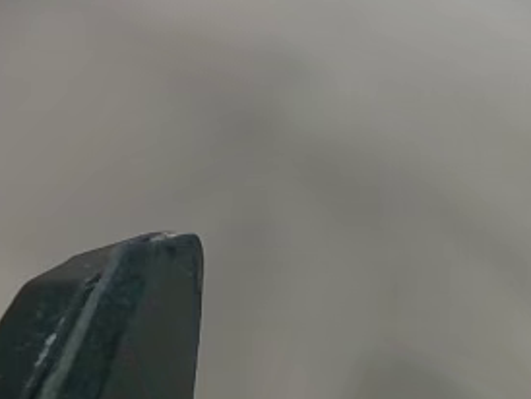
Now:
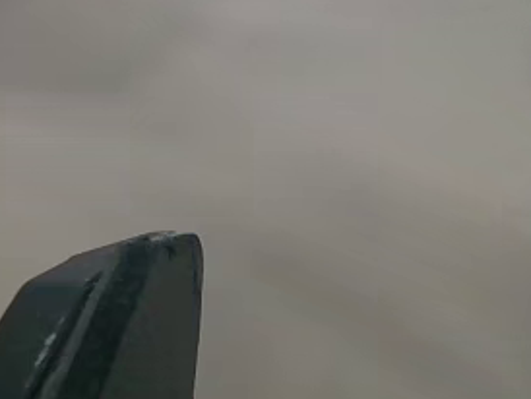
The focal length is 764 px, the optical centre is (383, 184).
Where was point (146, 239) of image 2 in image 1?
on the gripper
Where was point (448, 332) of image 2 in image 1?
out of view
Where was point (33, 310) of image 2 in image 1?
on the gripper
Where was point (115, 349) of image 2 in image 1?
on the gripper
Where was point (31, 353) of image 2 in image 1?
on the gripper
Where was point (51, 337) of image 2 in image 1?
on the gripper
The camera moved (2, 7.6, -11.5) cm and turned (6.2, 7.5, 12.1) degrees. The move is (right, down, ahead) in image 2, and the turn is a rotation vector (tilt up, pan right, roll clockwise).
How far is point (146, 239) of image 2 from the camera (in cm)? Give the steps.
Match in image 1: it moves with the camera, so can't triangulate
Depth by eye ≈ 8.6 cm
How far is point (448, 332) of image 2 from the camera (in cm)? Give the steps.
Match in image 1: out of view, so can't triangulate
Depth by eye ≈ 16.8 cm
